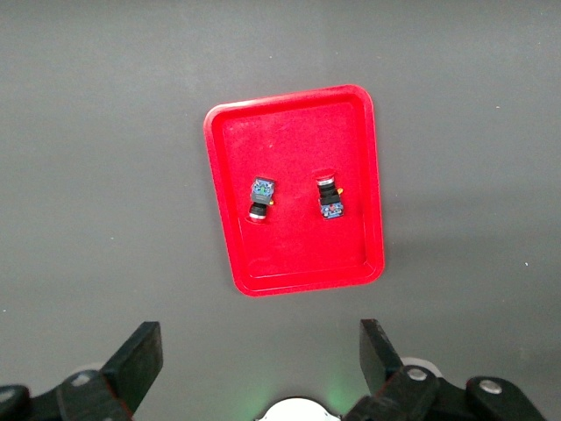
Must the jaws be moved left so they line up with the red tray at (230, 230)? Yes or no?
Yes
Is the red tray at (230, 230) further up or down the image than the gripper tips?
Up
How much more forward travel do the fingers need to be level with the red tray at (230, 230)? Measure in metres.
0.419 m
